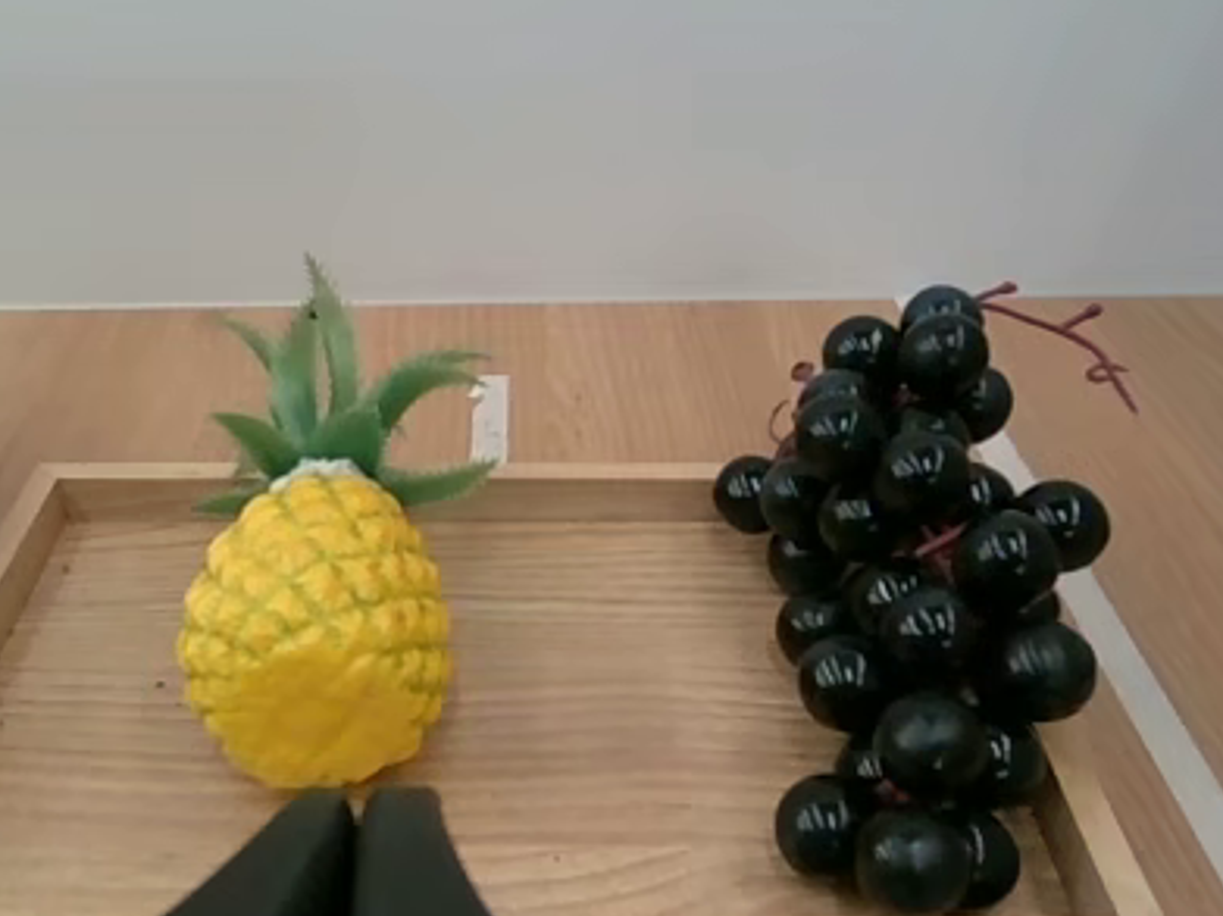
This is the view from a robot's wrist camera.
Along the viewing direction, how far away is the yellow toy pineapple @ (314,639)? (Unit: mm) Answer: Approximately 236 mm.
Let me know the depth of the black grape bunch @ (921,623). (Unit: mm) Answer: Approximately 249 mm.
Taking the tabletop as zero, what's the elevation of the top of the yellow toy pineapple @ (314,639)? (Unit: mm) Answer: Approximately 70 mm.
